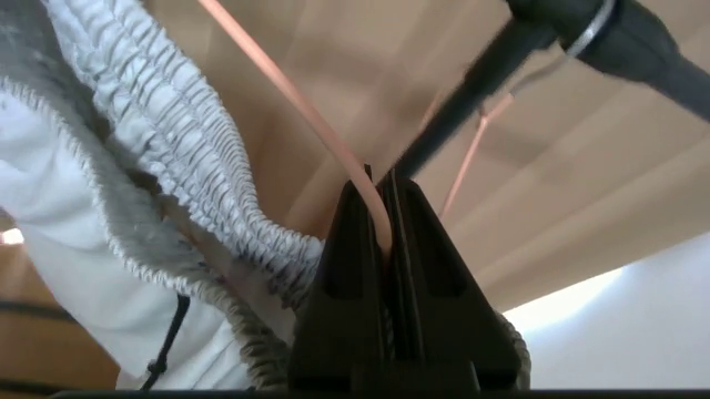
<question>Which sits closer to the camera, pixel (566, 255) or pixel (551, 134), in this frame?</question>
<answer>Pixel (551, 134)</answer>
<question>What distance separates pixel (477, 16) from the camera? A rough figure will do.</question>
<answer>20 inches</answer>
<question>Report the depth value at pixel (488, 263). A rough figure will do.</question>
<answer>40 inches</answer>
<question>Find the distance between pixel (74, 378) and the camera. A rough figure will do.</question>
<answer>32 inches</answer>
